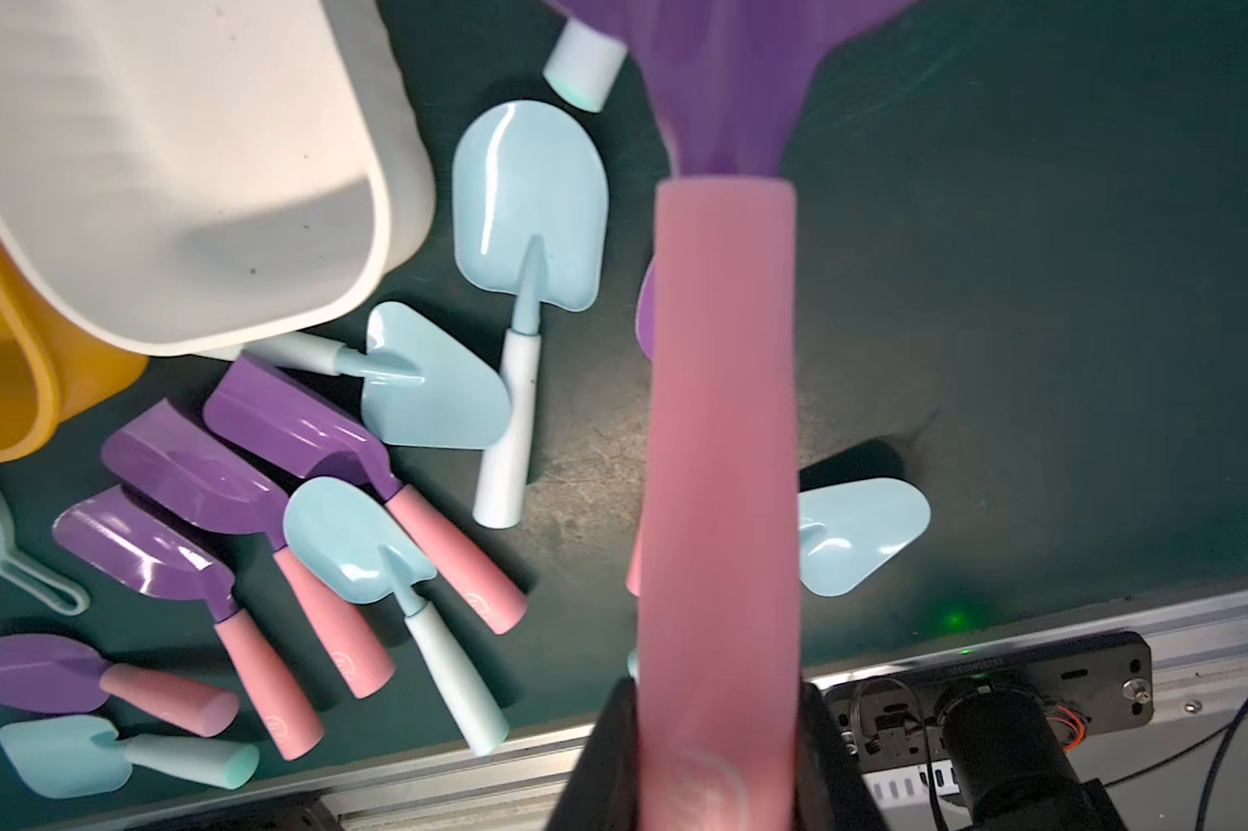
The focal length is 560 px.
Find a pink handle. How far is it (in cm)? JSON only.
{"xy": [487, 588], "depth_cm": 33.3}
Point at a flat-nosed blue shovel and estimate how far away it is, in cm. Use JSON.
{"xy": [349, 540], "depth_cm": 33.4}
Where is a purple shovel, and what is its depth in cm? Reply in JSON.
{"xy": [107, 529], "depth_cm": 32.7}
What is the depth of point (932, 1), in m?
0.232
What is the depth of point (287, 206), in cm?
26.9
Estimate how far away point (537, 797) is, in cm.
42.7
